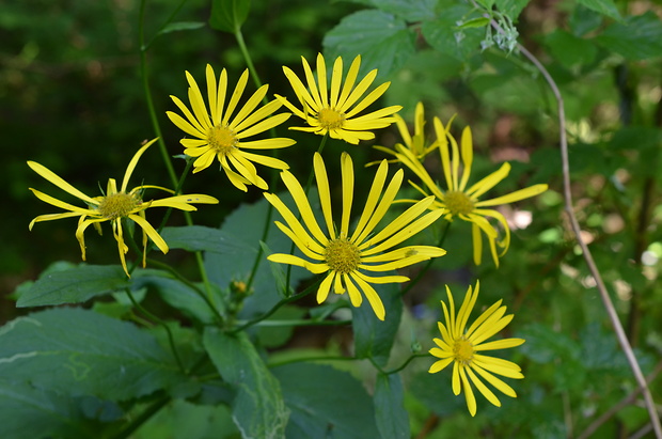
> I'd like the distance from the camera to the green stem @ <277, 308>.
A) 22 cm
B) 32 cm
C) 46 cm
B
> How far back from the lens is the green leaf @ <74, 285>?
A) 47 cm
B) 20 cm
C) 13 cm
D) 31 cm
D
